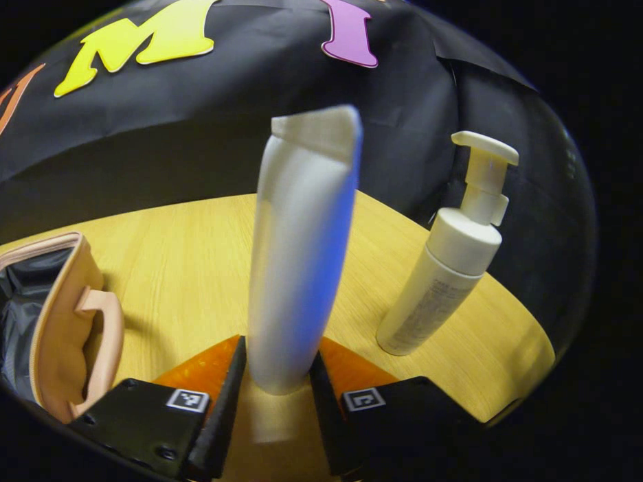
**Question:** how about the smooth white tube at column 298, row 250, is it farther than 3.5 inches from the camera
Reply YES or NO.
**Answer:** NO

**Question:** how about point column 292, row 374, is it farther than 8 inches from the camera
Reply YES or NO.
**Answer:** NO

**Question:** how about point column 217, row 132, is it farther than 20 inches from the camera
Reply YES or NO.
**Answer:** NO

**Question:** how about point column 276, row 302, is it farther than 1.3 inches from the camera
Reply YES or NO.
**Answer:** YES

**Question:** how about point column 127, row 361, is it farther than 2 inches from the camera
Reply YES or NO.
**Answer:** YES

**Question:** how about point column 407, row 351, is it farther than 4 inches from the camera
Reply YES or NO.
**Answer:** YES

